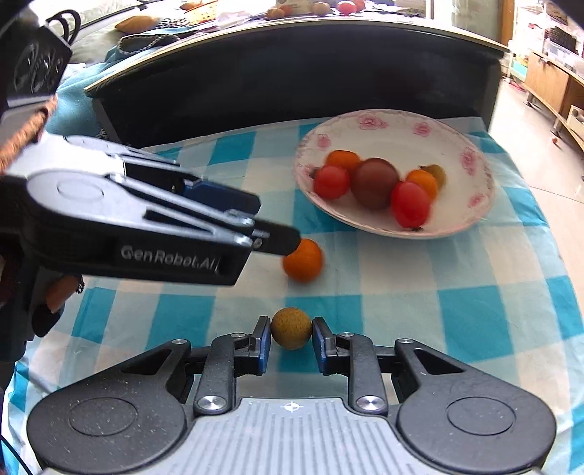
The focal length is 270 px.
- Considering only the vertical axis of the image, is the white flowered bowl at column 410, row 140 down or up from the small round tan-brown fruit at column 291, row 327?
A: down
B: up
- B: up
- Quick one: the small round tan-brown fruit at column 291, row 327 narrower than 1 cm?
A: Yes
B: No
- B: No
- Keeping the white flowered bowl at column 410, row 140 where it is, which way must the small round tan-brown fruit at column 291, row 327 be moved to reach it, right or left?
A: left
B: right
- B: right
- In this photo, with respect to the small round tan-brown fruit at column 291, row 327, does the yellow fruit at column 434, row 170 appear left or right?
A: left
B: right
- B: right
